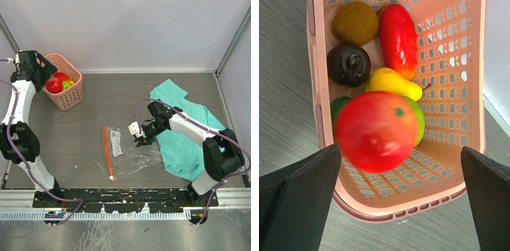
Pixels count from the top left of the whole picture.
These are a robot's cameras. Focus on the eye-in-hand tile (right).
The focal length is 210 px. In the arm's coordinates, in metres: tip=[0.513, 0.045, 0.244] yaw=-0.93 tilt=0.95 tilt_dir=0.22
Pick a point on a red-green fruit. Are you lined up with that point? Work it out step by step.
Red-green fruit: at (377, 130)
Where the gripper would land if lowered vertically: (373, 141)
Gap right in the picture ≈ 0.004 m
Gap up in the picture ≈ 0.010 m
Picture right, in the arm's axes = (cos(yaw), sin(yaw)) = (cos(-0.93), sin(-0.93)) = (0.598, -0.802)
Picture up, in the arm's axes = (-sin(yaw), cos(yaw)) = (0.802, 0.598)
Move = gap right × picture right + gap up × picture up = 0.004 × (0.598, -0.802) + 0.010 × (0.802, 0.598) = (0.010, 0.003) m
Goal = tip + move = (0.513, 0.045) + (0.010, 0.003) = (0.523, 0.048) m
Length of the move = √(0.010² + 0.003²) = 0.010 m
Lined up (within 0.02 m)? 0.010 < 0.02, so yes
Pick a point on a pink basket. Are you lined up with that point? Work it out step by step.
Pink basket: at (316, 78)
Where the gripper would land if lowered vertically: (373, 141)
Gap right in the picture ≈ -0.050 m
Gap up in the picture ≈ 0.055 m
Picture right, in the arm's axes = (cos(yaw), sin(yaw)) = (cos(-0.93), sin(-0.93)) = (0.598, -0.802)
Picture up, in the arm's axes = (-sin(yaw), cos(yaw)) = (0.802, 0.598)
Move = gap right × picture right + gap up × picture up = -0.050 × (0.598, -0.802) + 0.055 × (0.802, 0.598) = (0.014, 0.073) m
Goal = tip + move = (0.513, 0.045) + (0.014, 0.073) = (0.527, 0.118) m
Length of the move = √(0.014² + 0.073²) = 0.074 m
Lined up (within 0.02 m)? 0.074 ≥ 0.02, so no
